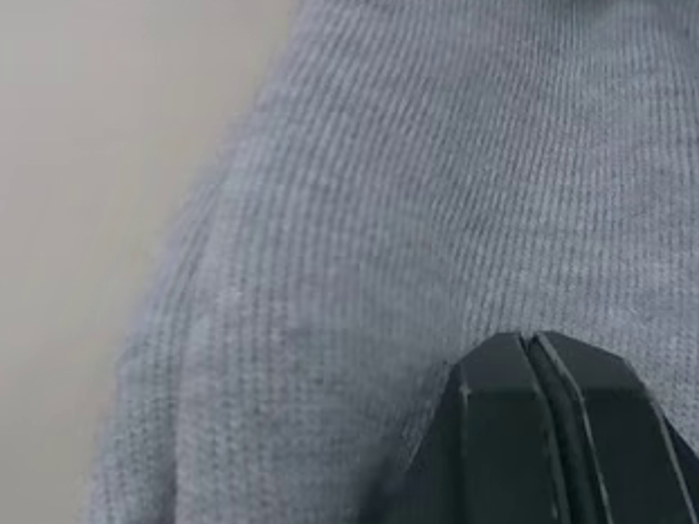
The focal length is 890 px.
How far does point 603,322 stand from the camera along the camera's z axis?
0.329 feet

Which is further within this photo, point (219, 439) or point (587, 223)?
point (587, 223)

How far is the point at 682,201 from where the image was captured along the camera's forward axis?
4.31 inches

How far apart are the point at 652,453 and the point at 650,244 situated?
46 mm

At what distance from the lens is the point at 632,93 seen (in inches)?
4.93

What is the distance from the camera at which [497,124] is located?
12.0 centimetres

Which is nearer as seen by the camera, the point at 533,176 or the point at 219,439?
the point at 219,439

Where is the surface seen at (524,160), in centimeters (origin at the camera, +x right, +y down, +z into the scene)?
(2.4, -1.4, 11.8)

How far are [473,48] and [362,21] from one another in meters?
0.016

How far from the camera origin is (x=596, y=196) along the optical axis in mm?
114

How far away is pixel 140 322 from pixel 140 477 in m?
0.018

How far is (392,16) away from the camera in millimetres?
123

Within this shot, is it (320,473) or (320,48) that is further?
(320,48)

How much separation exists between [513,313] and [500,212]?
1.6 centimetres

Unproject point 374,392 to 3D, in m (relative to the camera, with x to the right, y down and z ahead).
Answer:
(0.002, 0.012, 0.083)

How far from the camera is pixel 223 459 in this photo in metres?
0.074

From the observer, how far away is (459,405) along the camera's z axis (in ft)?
0.227

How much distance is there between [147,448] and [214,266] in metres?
0.019

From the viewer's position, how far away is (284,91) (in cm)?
11.1

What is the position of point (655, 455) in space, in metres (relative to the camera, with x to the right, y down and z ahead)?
(0.024, 0.015, 0.066)

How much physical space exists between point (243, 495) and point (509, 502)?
0.075ft
